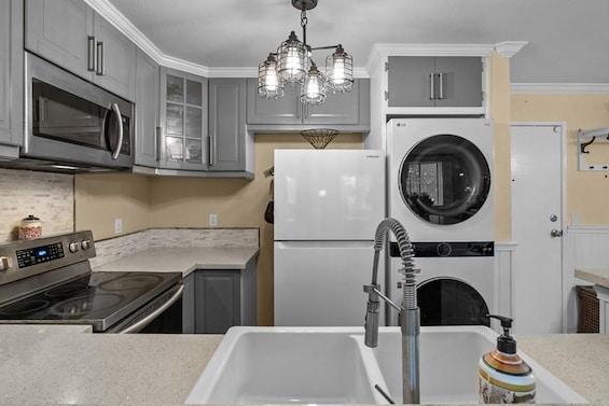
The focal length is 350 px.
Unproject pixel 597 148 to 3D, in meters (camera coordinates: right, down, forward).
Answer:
(2.79, -0.52, 3.23)

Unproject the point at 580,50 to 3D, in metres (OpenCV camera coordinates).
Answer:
(1.97, -1.09, 2.40)

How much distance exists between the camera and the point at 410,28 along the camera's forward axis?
2.09 metres

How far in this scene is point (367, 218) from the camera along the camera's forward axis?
2234mm

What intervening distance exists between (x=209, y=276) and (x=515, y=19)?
98.0 inches

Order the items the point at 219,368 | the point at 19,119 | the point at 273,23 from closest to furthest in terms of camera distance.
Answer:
the point at 219,368 → the point at 19,119 → the point at 273,23

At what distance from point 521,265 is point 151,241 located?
11.2ft

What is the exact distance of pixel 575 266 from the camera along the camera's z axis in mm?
3247

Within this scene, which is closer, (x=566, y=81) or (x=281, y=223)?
(x=281, y=223)

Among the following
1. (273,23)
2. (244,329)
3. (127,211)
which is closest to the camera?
(244,329)

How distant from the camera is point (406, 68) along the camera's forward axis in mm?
2382

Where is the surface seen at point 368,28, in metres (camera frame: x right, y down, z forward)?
(0.39, -1.07, 2.08)

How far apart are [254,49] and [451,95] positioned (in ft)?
4.64

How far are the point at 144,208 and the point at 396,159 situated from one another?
219cm

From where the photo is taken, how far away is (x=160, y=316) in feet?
5.88

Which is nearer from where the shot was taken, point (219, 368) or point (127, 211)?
point (219, 368)

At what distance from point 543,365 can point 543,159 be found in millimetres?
3058

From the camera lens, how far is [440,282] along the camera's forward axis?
85.5 inches

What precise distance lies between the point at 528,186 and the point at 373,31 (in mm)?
2200

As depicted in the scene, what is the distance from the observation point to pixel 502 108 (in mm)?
2349

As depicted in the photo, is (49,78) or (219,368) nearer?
(219,368)

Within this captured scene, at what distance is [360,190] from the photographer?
2.23 meters

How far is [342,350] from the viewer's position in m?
1.06
